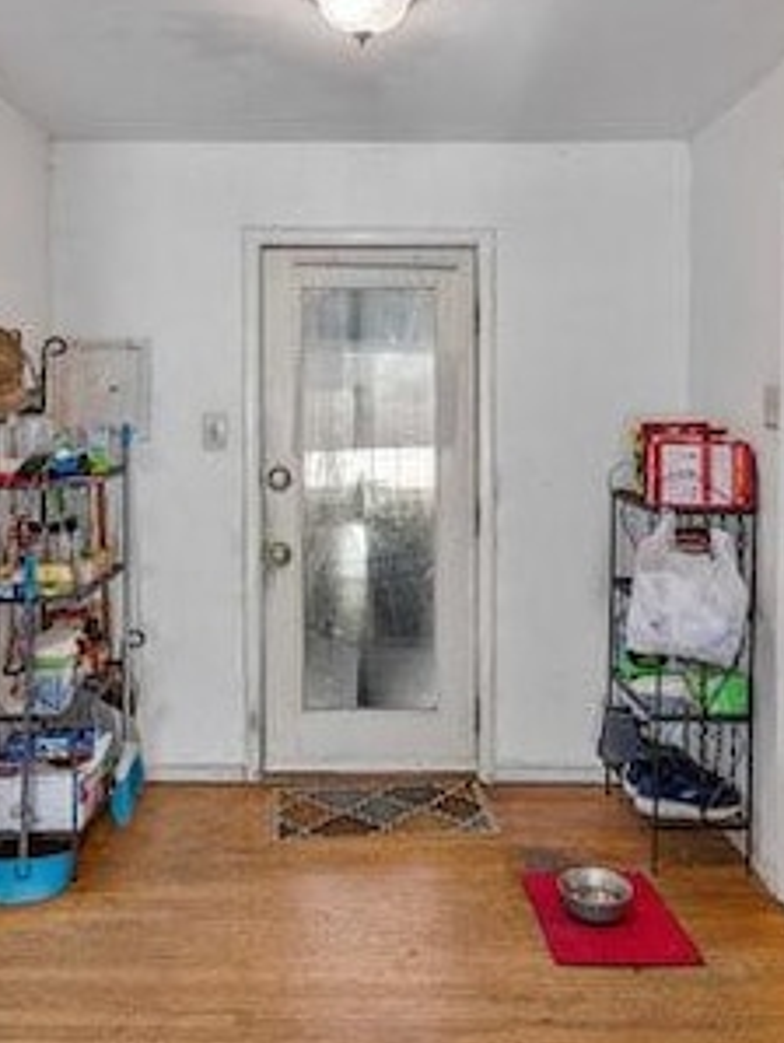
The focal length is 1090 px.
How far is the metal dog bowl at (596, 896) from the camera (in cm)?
295.4
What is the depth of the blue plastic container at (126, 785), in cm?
363.7
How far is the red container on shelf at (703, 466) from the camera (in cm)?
334.0
